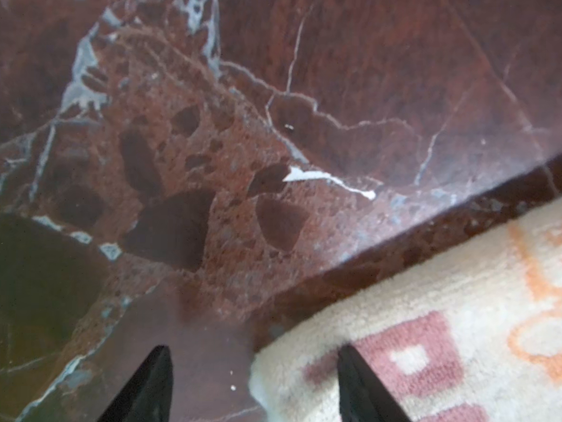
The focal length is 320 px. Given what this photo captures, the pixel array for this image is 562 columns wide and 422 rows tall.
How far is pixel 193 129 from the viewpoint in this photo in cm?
8.6

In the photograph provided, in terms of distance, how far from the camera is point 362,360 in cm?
9.0

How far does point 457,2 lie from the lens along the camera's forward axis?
0.080 meters

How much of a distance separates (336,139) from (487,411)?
0.095 m

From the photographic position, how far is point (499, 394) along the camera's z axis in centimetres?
11.0

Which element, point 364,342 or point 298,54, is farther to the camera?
point 364,342

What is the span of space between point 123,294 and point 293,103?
78 mm

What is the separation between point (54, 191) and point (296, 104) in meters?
0.075

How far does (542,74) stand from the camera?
0.087 m

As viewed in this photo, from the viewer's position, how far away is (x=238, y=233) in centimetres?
9.8

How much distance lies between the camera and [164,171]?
9.0cm

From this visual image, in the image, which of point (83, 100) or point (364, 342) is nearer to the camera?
point (83, 100)

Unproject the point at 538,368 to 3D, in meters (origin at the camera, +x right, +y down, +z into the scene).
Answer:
(0.078, 0.044, 0.107)

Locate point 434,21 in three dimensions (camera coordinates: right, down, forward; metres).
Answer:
(0.039, -0.045, 0.081)

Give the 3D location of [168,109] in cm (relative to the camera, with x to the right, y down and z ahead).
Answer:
(-3.1, -2.6, 8.4)

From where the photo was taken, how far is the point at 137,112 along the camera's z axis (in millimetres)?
84

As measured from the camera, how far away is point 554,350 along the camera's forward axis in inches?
4.14

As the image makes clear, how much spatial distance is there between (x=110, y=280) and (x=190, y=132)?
0.172 feet

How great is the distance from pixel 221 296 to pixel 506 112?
9.6 centimetres

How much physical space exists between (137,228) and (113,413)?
4.5 centimetres
